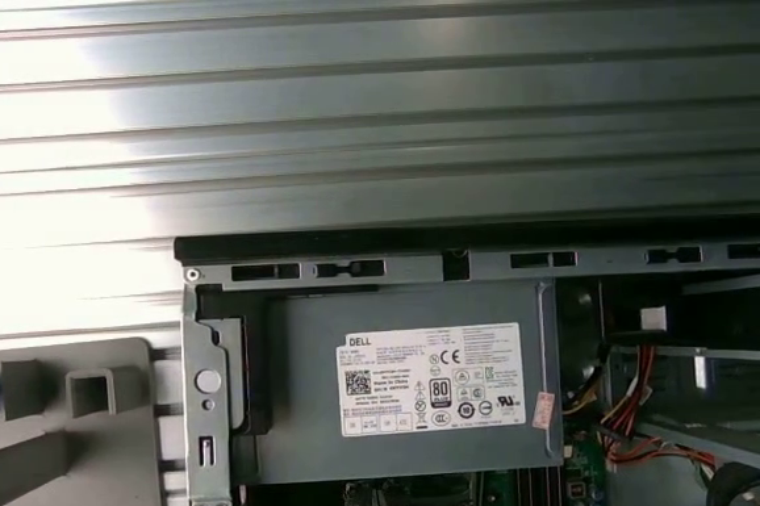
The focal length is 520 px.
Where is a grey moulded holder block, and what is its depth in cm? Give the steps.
Position in the image: (116, 391)
Edges: (68, 394), (149, 388)
Span in pixels = √((149 - 68)² + (394 - 388)²) = 81 px
Physical span ≈ 5.4 cm
Distance from the camera = focal length × physical span / span in pixels = 520 × 5.4 / 81 = 34.7 cm
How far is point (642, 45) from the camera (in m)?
0.380
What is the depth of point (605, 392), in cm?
36.6
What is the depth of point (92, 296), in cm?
36.7
